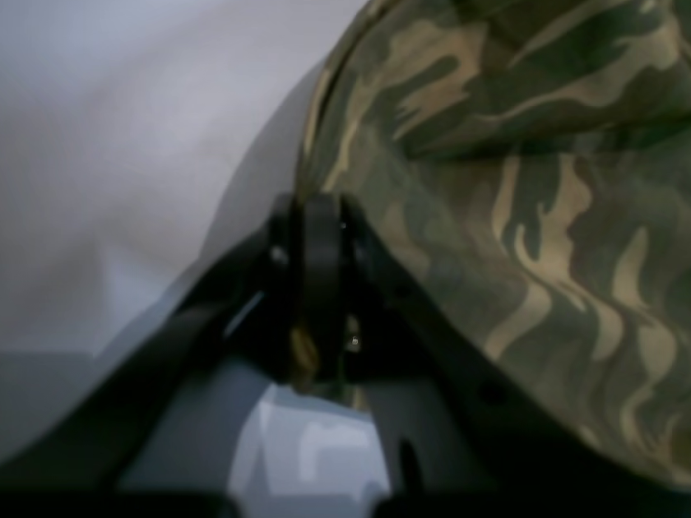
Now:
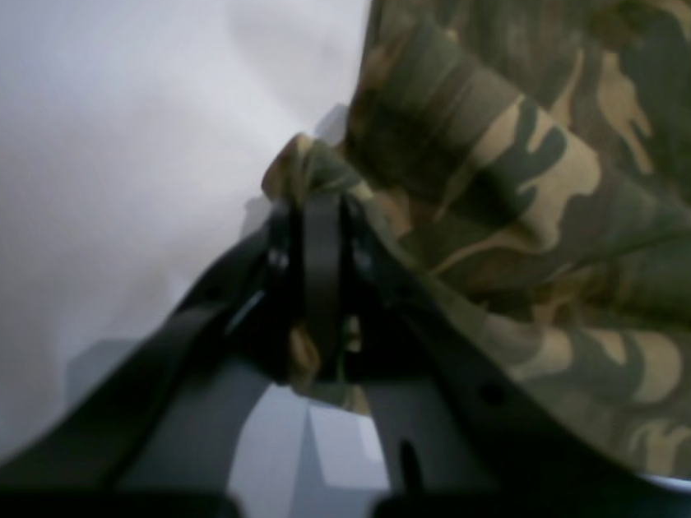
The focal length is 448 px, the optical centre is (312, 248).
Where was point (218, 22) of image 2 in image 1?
out of view
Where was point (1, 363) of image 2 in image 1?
[89, 220]
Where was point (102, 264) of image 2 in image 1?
[203, 130]
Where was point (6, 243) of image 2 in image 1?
[100, 103]
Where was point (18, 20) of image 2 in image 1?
out of view
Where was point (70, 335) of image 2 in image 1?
[166, 196]
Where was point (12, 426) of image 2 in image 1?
[99, 282]
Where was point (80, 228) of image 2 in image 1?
[181, 95]
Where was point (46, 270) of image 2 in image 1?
[143, 132]
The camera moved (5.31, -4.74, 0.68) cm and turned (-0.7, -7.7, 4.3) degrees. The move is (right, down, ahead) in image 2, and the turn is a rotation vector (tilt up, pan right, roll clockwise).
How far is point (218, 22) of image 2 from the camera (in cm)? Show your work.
Match in image 1: out of view, so can't triangulate
Estimated depth: about 16.3 cm
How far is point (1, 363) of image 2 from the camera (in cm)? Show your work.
Match in image 1: (89, 220)
Lens distortion: small
Corrected for the turn = (89, 220) rotated by (0.7, 7.7, -4.3) degrees = (158, 230)
Parallax in x = 158 - 1 = 157 px
Pixels from centre = 158 - 312 = -154 px
Depth = (focal length * move right - pixels from centre * move ahead) / parallax = (448 * 5.31 - (-154) * 0.68) / 157 = (2378.88 - (-104.72)) / 157 = 2483.6 / 157 = 15.8 cm
